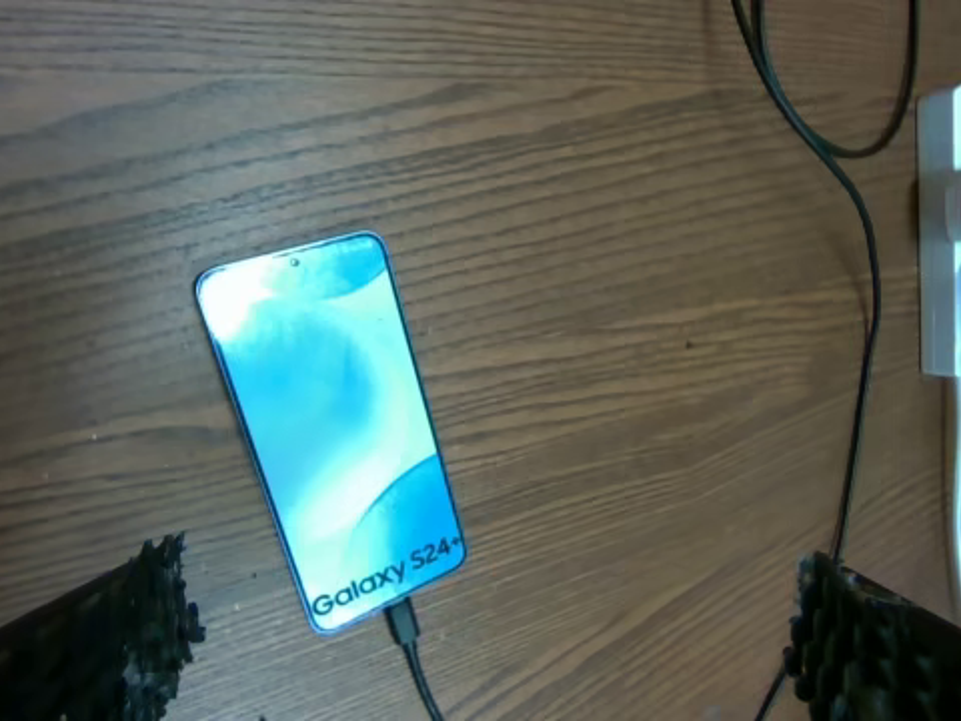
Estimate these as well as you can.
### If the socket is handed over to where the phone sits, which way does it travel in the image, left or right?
Left.

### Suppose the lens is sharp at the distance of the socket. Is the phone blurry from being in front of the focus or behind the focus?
In front of the focus.

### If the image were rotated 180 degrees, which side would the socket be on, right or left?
Left.

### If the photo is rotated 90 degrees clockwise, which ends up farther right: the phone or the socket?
The socket.

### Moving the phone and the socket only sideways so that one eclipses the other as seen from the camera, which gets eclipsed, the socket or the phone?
The socket.

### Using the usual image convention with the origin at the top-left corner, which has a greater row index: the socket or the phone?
The phone.

